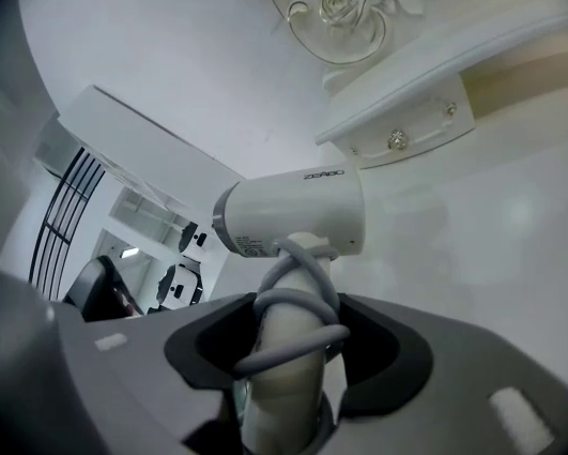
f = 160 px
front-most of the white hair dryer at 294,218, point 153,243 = The white hair dryer at 294,218
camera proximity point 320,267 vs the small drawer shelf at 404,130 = Point 320,267
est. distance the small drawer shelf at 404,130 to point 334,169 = 10.9 cm
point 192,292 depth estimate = 179.3 cm
